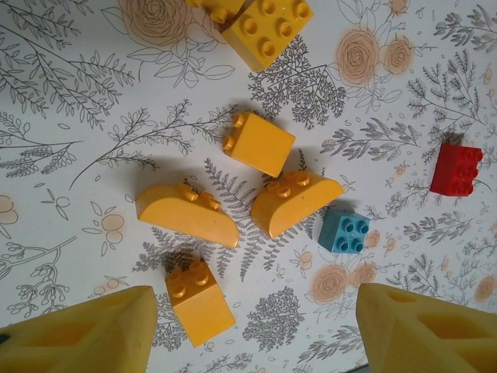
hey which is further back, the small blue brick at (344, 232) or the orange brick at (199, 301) small blue brick
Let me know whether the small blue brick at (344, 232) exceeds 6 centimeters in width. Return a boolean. false
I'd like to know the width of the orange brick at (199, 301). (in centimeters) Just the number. 3.1
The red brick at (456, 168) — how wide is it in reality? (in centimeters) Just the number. 4.0
